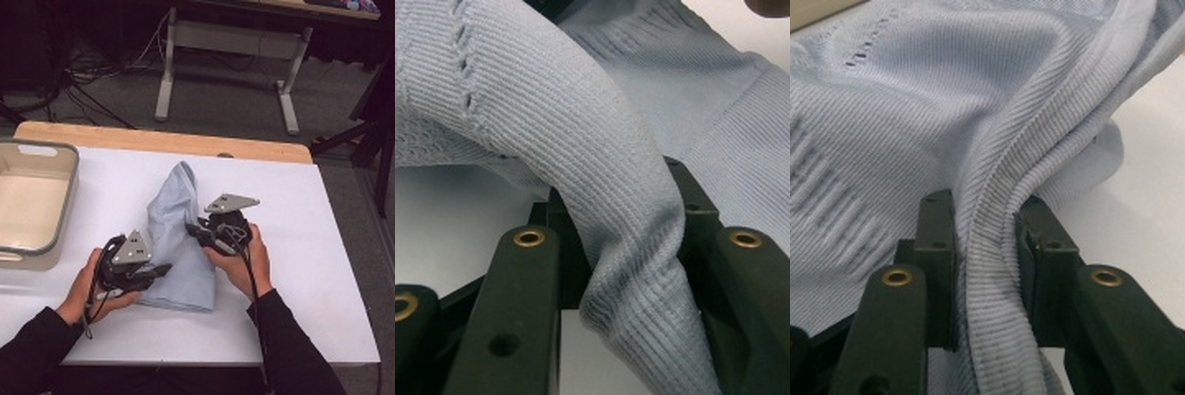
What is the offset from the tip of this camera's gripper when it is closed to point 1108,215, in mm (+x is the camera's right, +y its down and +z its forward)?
(69, 3, 93)

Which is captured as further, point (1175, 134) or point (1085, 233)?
point (1175, 134)

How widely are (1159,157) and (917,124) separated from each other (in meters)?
0.191

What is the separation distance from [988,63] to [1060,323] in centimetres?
6.6

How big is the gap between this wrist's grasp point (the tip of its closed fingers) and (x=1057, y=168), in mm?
31

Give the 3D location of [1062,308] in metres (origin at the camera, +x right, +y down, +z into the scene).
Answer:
(0.016, 0.024, 0.079)

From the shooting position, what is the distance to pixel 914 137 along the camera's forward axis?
3.56 inches

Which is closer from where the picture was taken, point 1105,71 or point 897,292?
point 897,292

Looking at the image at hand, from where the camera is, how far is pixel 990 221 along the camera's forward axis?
8.9 cm

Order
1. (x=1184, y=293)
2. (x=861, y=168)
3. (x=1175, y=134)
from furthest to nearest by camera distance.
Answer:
(x=1175, y=134)
(x=1184, y=293)
(x=861, y=168)

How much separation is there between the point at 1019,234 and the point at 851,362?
0.050 metres

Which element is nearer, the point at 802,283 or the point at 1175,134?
the point at 802,283

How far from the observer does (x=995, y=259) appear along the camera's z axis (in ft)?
0.287

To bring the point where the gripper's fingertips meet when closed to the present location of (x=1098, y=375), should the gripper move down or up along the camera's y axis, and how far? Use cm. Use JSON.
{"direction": "down", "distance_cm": 2.4}

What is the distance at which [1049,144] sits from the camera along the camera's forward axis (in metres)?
0.092

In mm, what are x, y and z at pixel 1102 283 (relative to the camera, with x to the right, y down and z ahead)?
(21, 16, 69)

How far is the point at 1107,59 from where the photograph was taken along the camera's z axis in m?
0.093

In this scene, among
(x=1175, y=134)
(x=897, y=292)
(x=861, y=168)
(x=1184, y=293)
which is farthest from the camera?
(x=1175, y=134)

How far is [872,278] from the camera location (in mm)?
67

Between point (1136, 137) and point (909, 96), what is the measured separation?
0.627 feet

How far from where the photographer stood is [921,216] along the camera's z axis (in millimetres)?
86

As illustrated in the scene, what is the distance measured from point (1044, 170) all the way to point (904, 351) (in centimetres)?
5.9

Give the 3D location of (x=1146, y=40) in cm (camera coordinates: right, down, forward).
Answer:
(4.3, -4.3, 10.3)

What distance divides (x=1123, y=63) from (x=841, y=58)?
0.244 ft

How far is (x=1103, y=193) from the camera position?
0.214m

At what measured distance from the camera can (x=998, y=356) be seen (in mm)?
71

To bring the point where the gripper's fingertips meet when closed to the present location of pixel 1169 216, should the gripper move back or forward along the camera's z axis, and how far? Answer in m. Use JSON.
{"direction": "forward", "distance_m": 0.097}
